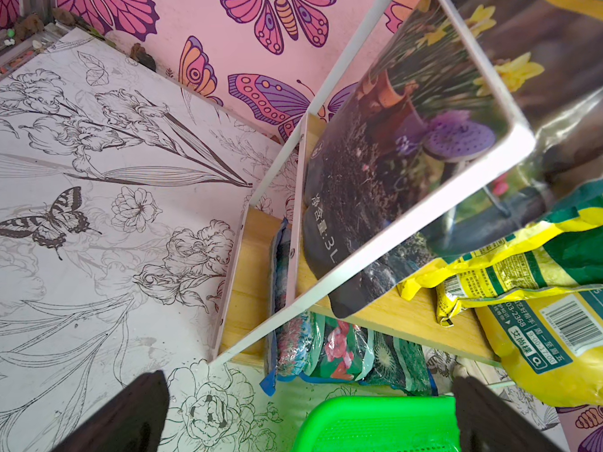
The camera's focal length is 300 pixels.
Sideways distance, fingertips to the white frame bar @ (514, 147) in mm? Return JSON. Positive means left. -> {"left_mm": -69}
Do the fingers need to come up or go down in the wrist cam's view to aim at the white frame bar @ (514, 147)? Return JSON. -> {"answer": "up"}
How far forward, along the gripper's axis, is the white frame bar @ (514, 147) from the tips of the jaws in mm? Return JSON. -> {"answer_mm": 40}
